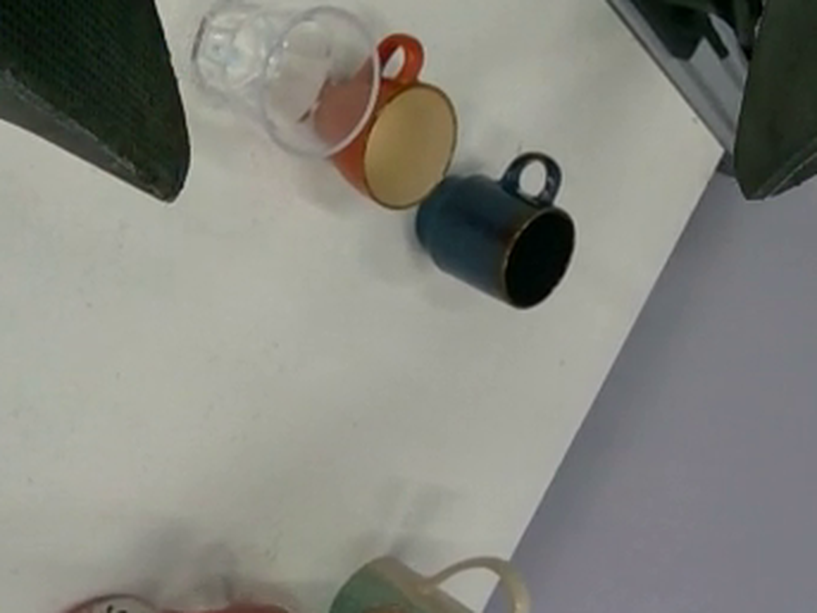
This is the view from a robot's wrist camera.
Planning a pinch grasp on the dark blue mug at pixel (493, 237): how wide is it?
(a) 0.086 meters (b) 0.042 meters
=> a
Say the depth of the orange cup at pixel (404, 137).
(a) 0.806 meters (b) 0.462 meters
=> b
